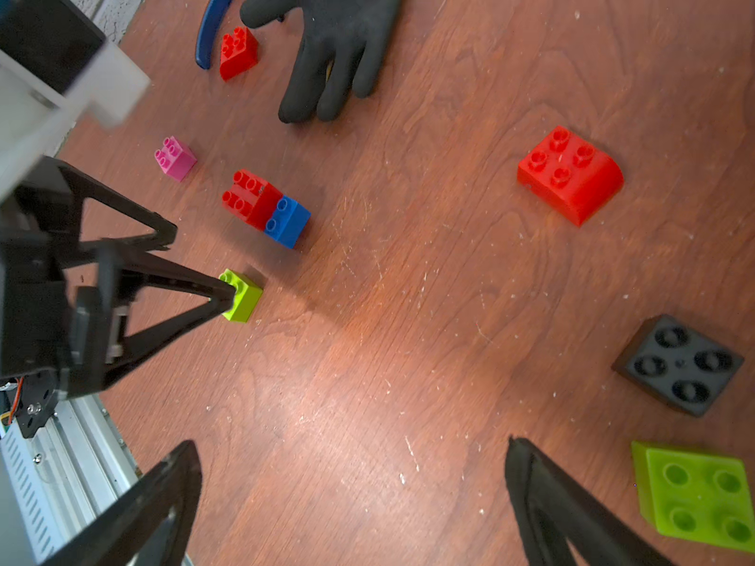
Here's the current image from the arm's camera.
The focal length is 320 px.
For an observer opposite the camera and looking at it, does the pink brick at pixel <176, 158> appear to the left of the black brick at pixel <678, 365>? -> No.
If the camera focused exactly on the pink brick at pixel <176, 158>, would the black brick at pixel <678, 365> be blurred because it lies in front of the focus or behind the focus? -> In front of the focus.
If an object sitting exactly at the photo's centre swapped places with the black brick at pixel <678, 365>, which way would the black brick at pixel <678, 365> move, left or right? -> Left.
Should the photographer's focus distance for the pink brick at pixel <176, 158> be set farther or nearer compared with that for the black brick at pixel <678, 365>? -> Farther.
